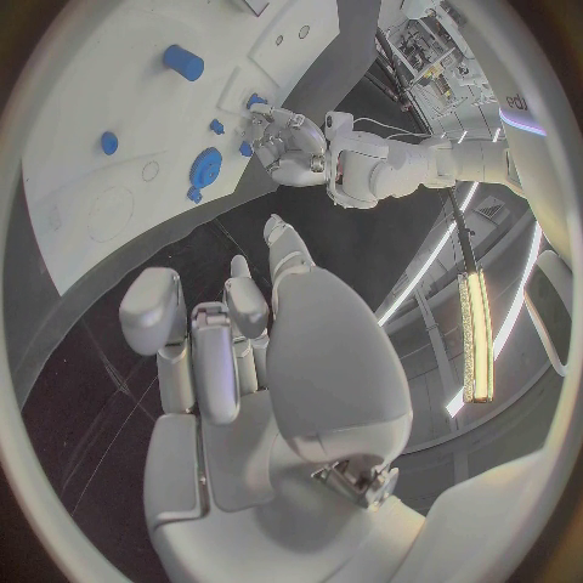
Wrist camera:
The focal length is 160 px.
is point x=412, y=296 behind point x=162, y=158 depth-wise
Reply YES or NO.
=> YES
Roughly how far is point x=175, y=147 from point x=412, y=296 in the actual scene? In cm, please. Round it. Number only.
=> 316
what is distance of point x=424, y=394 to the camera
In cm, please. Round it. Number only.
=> 185
